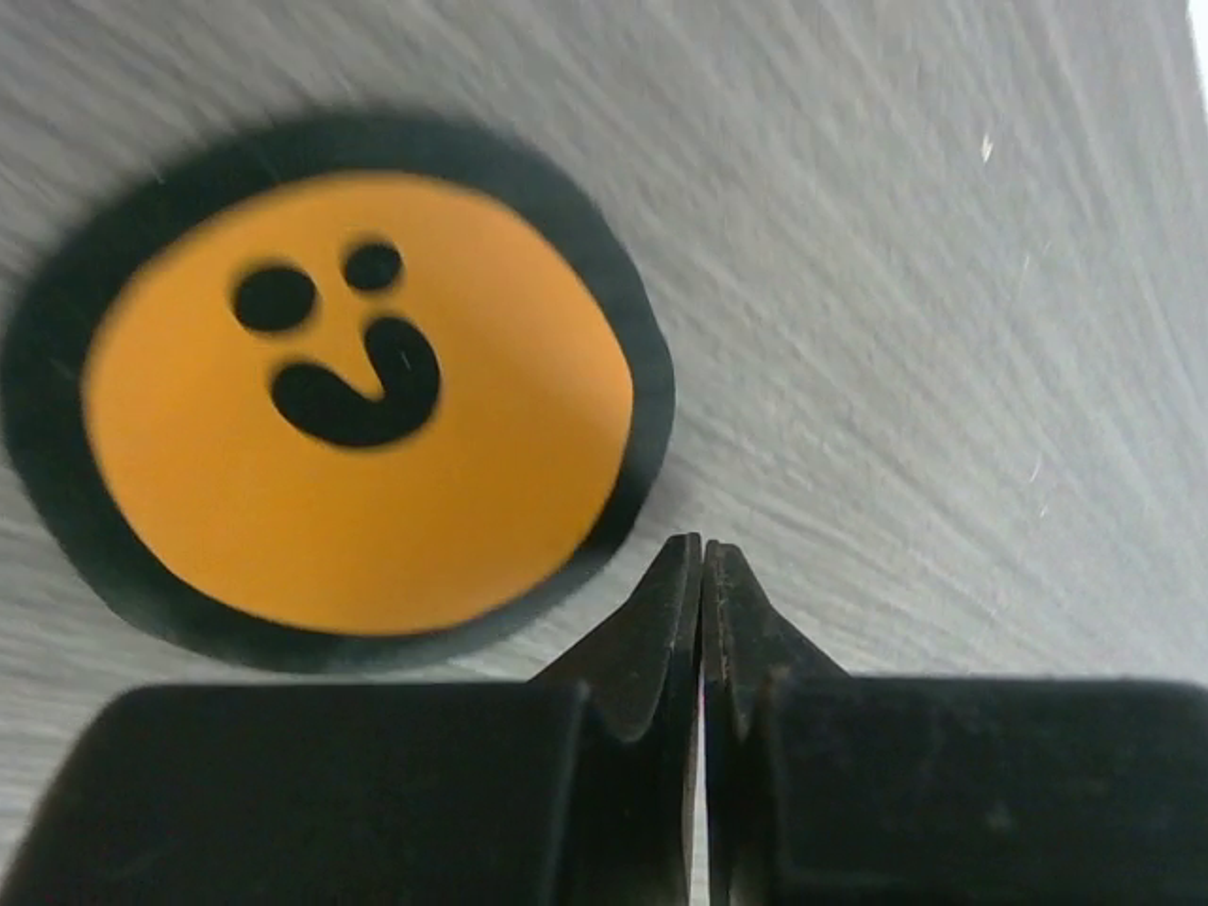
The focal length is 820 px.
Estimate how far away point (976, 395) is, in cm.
20.8
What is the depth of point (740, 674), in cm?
8.2
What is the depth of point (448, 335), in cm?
11.3
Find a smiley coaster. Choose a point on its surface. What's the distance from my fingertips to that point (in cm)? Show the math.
Where the fingertips would meet: pixel (692, 555), depth ≈ 14.9 cm
Smiley coaster: pixel (340, 387), depth ≈ 10.6 cm
Ahead = object depth − fingertip depth = 10.6 − 14.9 = -4.3 cm
Right of the fingertips ≈ -4.5 cm
Down from the fingertips ≈ -2.7 cm
Distance = √(ahead² + right² + down²) = √((-4.3)² + (-4.5)² + (-2.7)²) = 6.8 cm
